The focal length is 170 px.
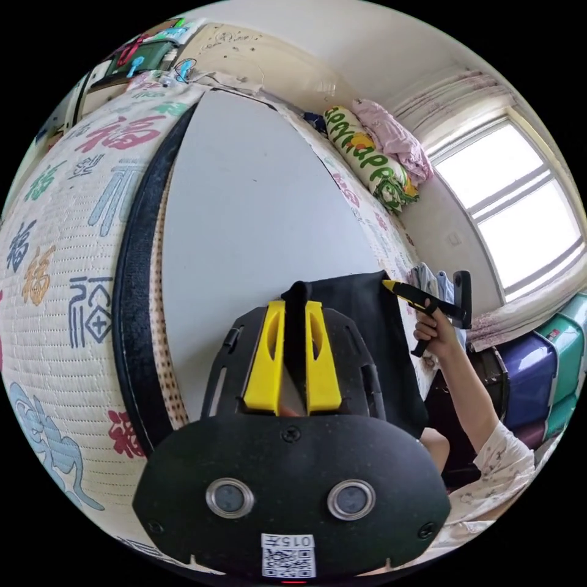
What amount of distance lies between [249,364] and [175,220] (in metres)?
0.19

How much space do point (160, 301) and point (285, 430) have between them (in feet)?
0.50

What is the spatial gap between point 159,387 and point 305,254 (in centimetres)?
25.2

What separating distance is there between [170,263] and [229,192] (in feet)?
0.48

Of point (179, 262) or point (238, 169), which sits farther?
point (238, 169)

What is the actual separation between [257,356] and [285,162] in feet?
1.54

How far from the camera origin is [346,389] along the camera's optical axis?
2.53 inches

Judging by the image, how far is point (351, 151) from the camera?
2.979 feet

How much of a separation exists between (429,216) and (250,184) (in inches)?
60.05

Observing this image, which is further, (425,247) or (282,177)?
(425,247)

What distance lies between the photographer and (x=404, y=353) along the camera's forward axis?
0.28 metres

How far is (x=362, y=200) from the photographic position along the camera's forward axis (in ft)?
2.25

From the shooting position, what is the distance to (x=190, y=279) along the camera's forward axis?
151 millimetres

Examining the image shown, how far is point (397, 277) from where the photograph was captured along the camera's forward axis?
21.93 inches

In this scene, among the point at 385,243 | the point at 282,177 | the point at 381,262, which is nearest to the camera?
the point at 282,177

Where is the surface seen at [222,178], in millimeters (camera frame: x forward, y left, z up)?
(220, 116, 191)

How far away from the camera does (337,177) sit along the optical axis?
1.954ft

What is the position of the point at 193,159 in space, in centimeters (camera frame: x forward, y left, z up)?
(19.9, 17.0, 23.3)

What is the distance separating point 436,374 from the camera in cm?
56.5

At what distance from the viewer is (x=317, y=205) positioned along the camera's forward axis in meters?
0.36

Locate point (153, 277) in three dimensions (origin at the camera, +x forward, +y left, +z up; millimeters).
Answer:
(132, 136, 21)

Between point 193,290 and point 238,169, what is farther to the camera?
point 238,169

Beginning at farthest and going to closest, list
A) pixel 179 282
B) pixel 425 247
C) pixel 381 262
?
pixel 425 247, pixel 381 262, pixel 179 282
